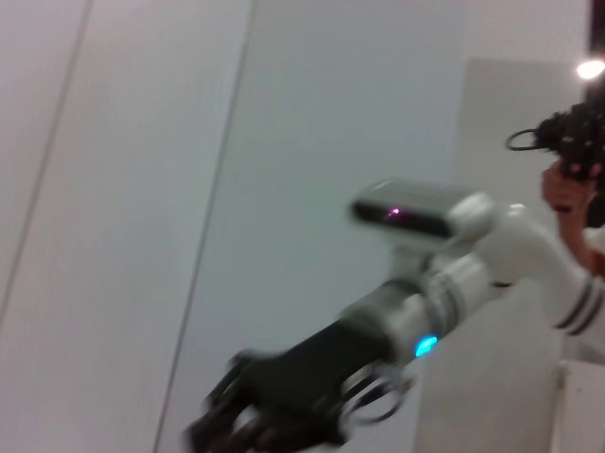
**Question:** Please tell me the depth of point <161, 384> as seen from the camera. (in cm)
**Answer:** Somewhere near 92.1 cm.

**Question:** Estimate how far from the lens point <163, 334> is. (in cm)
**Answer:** That's 90.4 cm.

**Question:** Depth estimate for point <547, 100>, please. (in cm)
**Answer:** I'd say 186.6 cm.

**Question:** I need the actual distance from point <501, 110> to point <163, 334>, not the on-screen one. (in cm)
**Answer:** About 142.3 cm.

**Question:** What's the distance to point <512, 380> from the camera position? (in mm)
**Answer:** Looks like 1678 mm.

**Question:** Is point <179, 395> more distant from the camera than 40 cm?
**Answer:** Yes.

